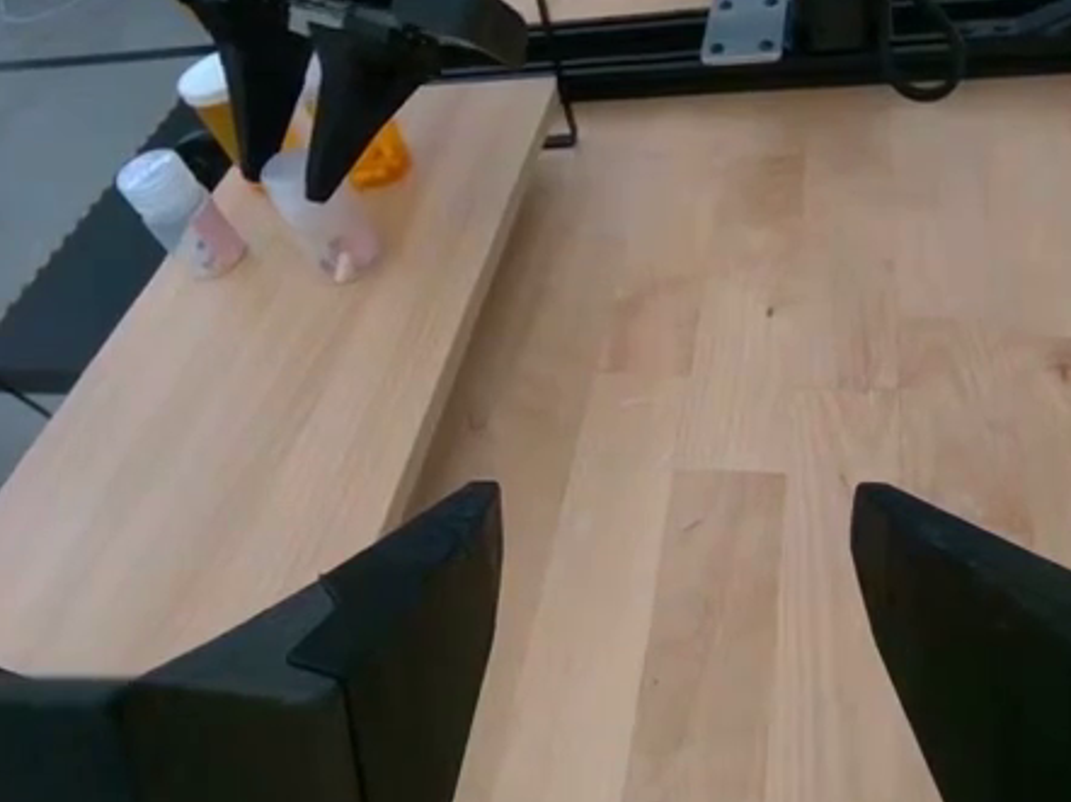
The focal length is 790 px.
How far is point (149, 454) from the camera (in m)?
0.35
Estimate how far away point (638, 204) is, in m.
0.46
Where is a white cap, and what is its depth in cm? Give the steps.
Pixel: (156, 182)
Opposite edges: (138, 158), (183, 218)
Span in the image = sqrt((183 - 138)**2 + (218 - 158)**2) = 75 px
True span ~ 3.4 cm
Depth = focal length * true span / span in the image = 790 * 3.4 / 75 = 35.8 cm
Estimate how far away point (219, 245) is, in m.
0.41
